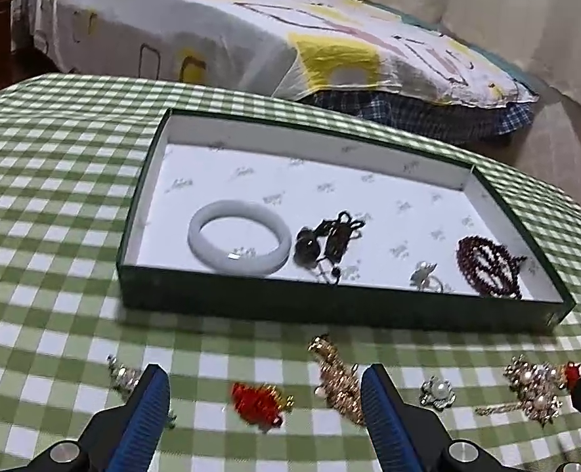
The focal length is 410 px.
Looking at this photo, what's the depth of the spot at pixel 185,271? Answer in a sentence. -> From where the picture was taken, the spot at pixel 185,271 is about 19.3 cm away.
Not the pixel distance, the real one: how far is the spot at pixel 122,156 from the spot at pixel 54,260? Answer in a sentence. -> The distance separating the spot at pixel 122,156 and the spot at pixel 54,260 is roughly 13.7 cm.
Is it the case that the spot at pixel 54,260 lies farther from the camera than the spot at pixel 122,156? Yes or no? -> no
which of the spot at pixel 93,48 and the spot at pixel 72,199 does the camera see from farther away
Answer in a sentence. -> Given the spot at pixel 93,48 and the spot at pixel 72,199, the farther one from the lens is the spot at pixel 93,48.
